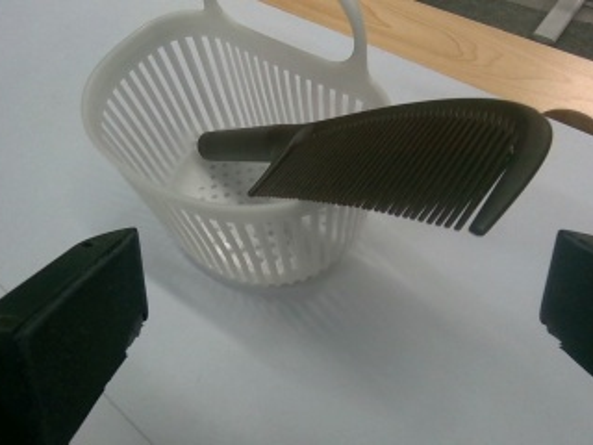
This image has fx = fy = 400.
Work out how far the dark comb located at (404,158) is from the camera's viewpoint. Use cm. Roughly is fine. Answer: 12
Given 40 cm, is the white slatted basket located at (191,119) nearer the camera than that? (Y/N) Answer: Y
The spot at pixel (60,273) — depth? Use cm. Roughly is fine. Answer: 7
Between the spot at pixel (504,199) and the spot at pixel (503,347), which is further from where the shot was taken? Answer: spot at pixel (503,347)
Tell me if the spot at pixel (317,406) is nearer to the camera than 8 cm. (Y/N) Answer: N
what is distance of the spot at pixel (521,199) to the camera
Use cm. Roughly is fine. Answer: 24
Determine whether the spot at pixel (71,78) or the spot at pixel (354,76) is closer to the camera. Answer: spot at pixel (354,76)
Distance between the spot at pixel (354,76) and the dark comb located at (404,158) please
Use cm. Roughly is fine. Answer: 7
